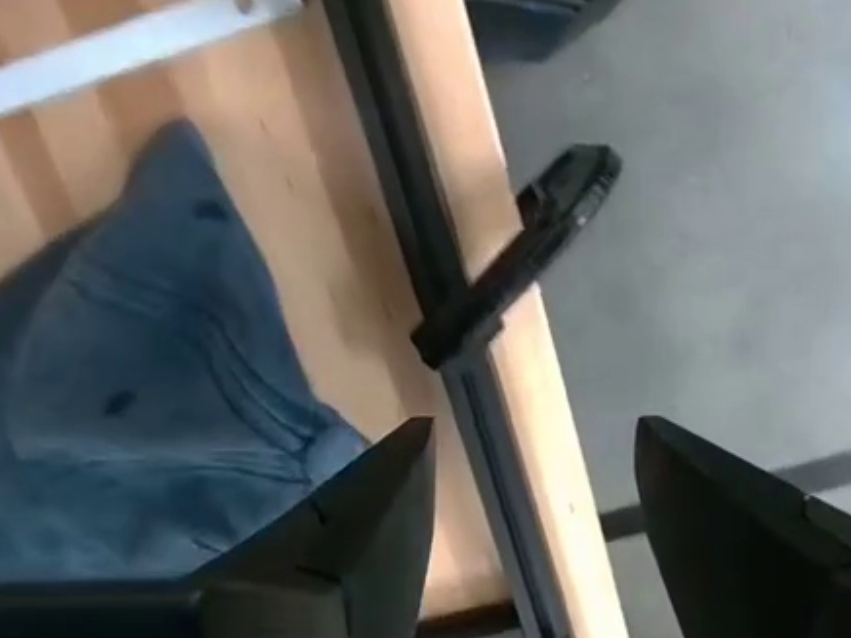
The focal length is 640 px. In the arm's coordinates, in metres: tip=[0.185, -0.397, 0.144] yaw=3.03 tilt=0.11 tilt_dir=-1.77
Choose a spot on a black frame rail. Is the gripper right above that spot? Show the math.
Black frame rail: at (514, 635)
Going straight down, the gripper lands at: (514, 313)
Offset right in the image ≈ 0.002 m
Offset up in the image ≈ -0.148 m
Image right, in the arm's axes = (cos(yaw), sin(yaw)) = (cos(3.03), sin(3.03)) = (-0.994, 0.111)
Image up, in the arm's axes = (-sin(yaw), cos(yaw)) = (-0.111, -0.994)
Move = offset right × image right + offset up × image up = 0.002 × (-0.994, 0.111) + (-0.148) × (-0.111, -0.994) = (0.014, 0.147) m
New position = tip + move = (0.185, -0.397) + (0.014, 0.147) = (0.199, -0.250) m
Length of the move = √(0.014² + 0.147²) = 0.148 m
Lined up (within 0.02 m)? 0.148 ≥ 0.02, so no
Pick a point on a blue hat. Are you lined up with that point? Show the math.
Blue hat: at (118, 430)
Going straight down, the gripper lands at: (514, 313)
Offset right in the image ≈ -0.140 m
Offset up in the image ≈ -0.043 m
Image right, in the arm's axes = (cos(yaw), sin(yaw)) = (cos(3.03), sin(3.03)) = (-0.994, 0.111)
Image up, in the arm's axes = (-sin(yaw), cos(yaw)) = (-0.111, -0.994)
Move = offset right × image right + offset up × image up = -0.140 × (-0.994, 0.111) + (-0.043) × (-0.111, -0.994) = (0.144, 0.027) m
New position = tip + move = (0.185, -0.397) + (0.144, 0.027) = (0.329, -0.370) m
Length of the move = √(0.144² + 0.027²) = 0.147 m
Lined up (within 0.02 m)? 0.147 ≥ 0.02, so no
